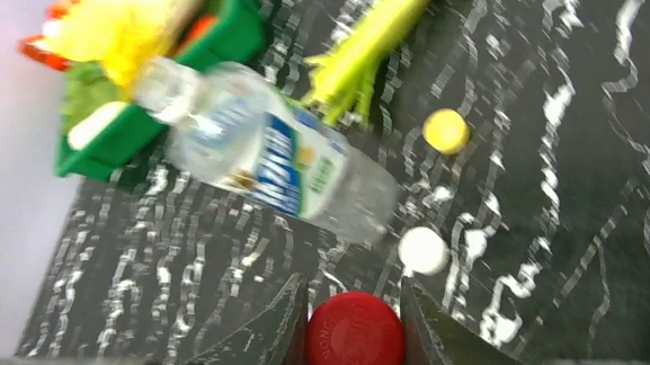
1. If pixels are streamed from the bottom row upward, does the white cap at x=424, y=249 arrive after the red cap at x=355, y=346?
Yes.
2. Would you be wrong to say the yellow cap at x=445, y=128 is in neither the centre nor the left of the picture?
No.
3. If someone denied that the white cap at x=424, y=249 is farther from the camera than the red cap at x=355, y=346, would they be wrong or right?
Wrong.
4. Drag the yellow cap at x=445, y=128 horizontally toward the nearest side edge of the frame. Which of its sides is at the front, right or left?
Right.
